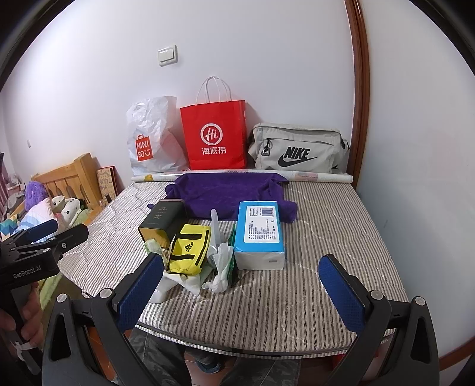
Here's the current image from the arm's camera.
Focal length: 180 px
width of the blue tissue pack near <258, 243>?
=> 0.087 m
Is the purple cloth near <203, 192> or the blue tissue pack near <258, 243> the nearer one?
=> the blue tissue pack
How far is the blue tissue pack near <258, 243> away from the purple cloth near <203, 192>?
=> 0.324 m
